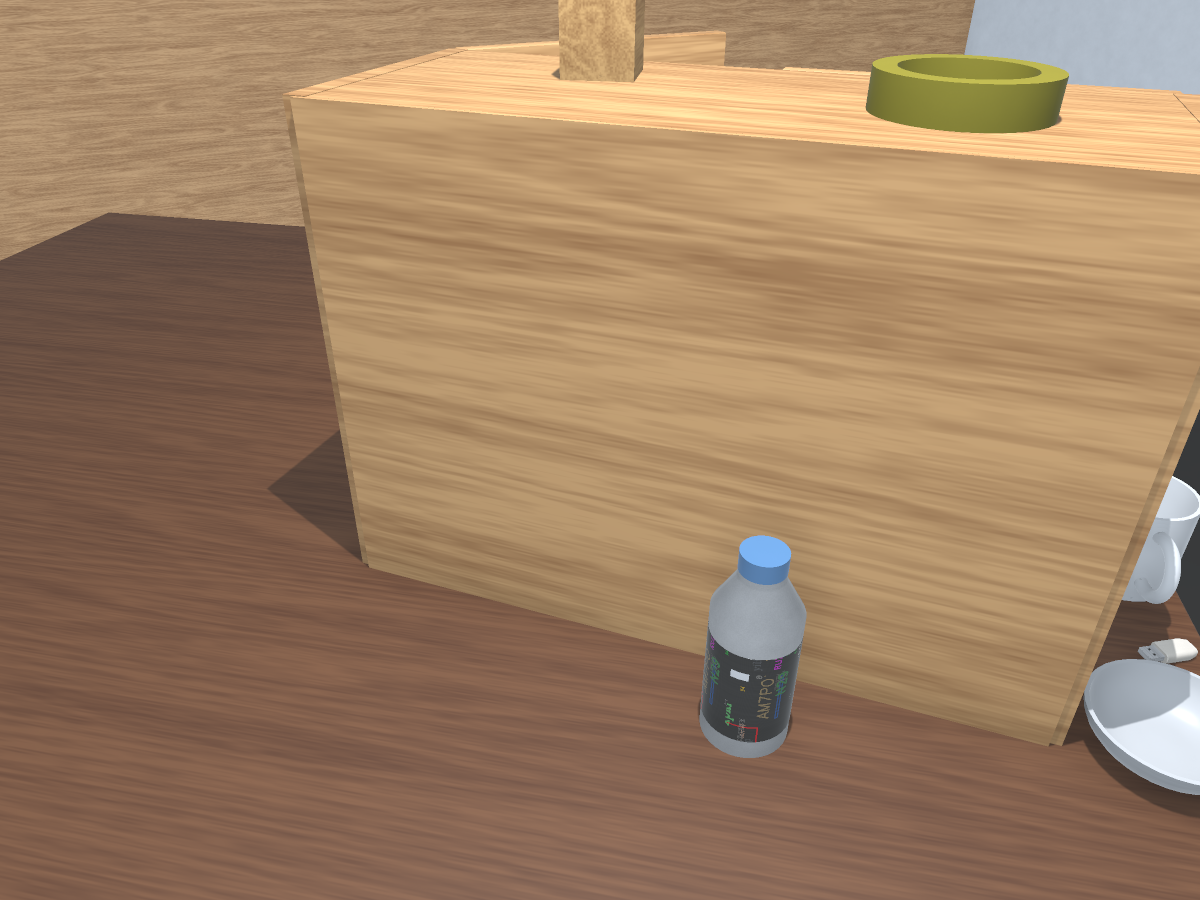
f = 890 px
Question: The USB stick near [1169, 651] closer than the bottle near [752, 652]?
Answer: no

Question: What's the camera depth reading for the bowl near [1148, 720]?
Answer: The estimated depth of the bowl near [1148, 720] from the camera is 59.6 cm.

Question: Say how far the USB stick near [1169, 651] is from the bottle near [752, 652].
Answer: Measured point to point, the USB stick near [1169, 651] and the bottle near [752, 652] are 34.3 cm apart.

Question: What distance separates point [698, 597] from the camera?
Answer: The depth at point [698, 597] is 62.5 cm.

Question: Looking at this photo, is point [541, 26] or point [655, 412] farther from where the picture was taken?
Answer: As for point [541, 26] and point [655, 412], the farther away is point [541, 26].

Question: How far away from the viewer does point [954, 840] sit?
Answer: The range from the camera to point [954, 840] is 52.4 cm.

